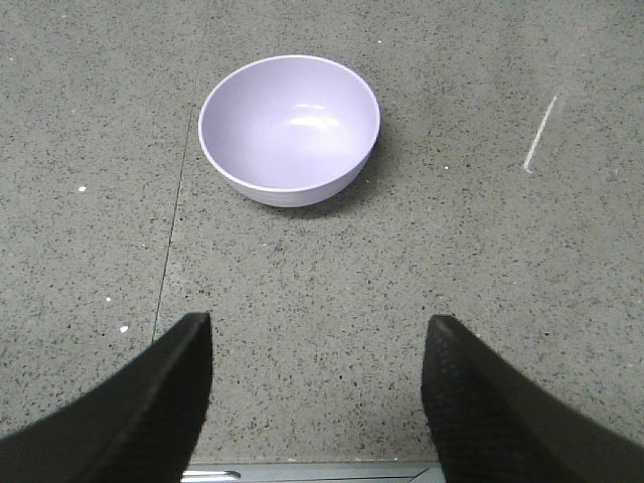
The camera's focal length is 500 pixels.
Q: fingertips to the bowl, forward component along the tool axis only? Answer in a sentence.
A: It's 12.6 inches.
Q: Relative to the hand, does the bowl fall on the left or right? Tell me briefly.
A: Left, as far as I can tell.
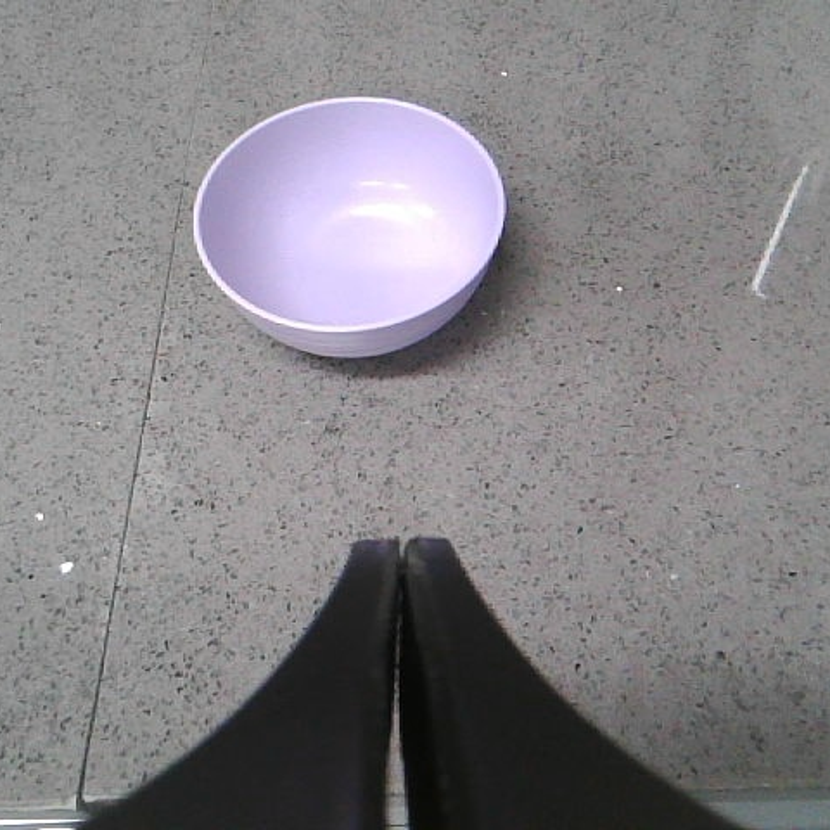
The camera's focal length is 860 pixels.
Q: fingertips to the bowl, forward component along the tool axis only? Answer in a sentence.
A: It's 12.6 inches.
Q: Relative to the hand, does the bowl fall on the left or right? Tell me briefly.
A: Left, as far as I can tell.
